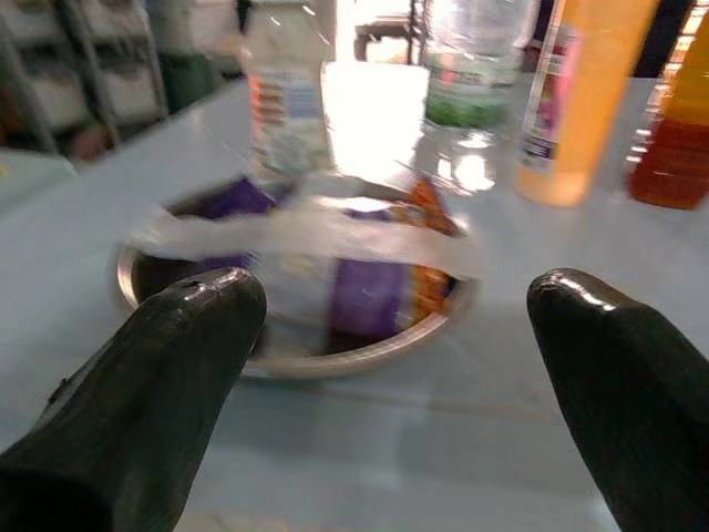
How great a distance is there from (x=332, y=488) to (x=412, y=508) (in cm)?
2.6

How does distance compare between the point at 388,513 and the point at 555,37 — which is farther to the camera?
the point at 555,37

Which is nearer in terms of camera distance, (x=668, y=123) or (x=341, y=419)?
(x=341, y=419)

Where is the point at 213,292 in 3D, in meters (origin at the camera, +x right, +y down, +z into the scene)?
(-0.026, 0.006, 0.082)

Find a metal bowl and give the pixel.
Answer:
[290, 347]

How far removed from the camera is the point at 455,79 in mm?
305

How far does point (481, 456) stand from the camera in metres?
0.156

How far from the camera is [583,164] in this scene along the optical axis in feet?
1.023

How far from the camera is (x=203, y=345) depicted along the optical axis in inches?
2.88

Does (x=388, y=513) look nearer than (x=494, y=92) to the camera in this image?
Yes

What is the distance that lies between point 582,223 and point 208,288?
0.294m

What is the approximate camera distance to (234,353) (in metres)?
0.088

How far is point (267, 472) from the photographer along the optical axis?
5.79 inches

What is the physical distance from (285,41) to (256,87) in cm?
2.8

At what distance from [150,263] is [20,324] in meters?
0.067

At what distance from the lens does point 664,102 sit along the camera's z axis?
1.004 ft

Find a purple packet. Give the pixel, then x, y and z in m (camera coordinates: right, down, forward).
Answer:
(366,297), at (0.004, 0.013, 0.168)

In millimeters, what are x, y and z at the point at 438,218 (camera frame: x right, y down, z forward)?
(39, -20, 210)

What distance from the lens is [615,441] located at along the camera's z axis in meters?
0.070
